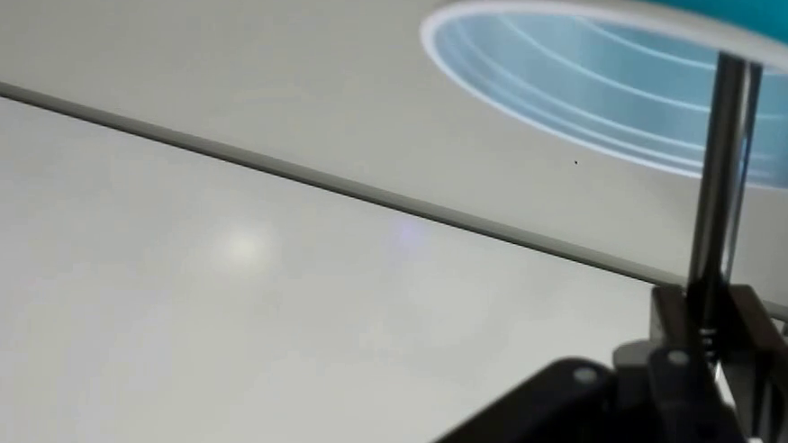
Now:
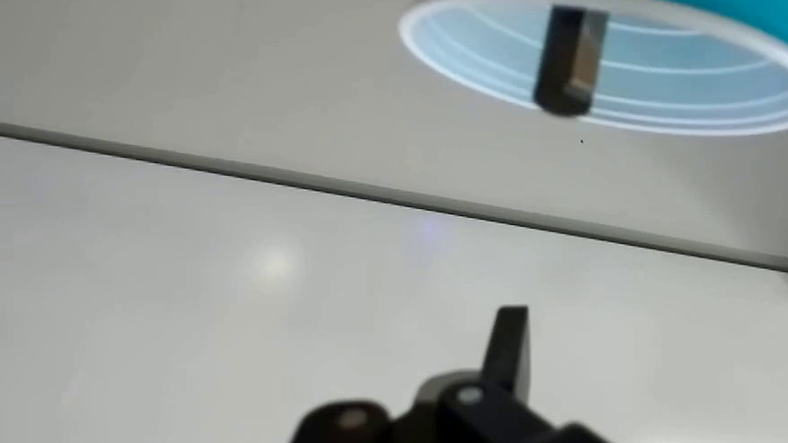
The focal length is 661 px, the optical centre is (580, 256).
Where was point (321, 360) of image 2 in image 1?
[279, 355]
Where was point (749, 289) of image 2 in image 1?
hidden
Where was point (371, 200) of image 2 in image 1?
[351, 196]
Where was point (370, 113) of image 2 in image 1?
[361, 107]
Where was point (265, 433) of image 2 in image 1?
[211, 425]
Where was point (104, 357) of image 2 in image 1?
[49, 327]
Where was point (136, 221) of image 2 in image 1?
[102, 191]
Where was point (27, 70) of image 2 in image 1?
[6, 21]
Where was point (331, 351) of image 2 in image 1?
[292, 347]
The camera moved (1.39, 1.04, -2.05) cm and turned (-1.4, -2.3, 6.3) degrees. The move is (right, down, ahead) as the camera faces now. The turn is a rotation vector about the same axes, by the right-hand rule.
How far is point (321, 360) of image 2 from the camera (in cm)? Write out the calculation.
Match in image 1: (279, 355)
Lens distortion: small
Without the rotation = (279, 355) rotated by (1.4, 2.3, -6.3) degrees = (323, 367)
Parallax in y = 367 - 360 = 7 px, too small to triangulate
Depth by eye ≈ 131.7 cm
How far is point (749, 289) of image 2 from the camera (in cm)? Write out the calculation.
Match in image 1: hidden, so can't triangulate
Depth by eye ≈ 135.7 cm
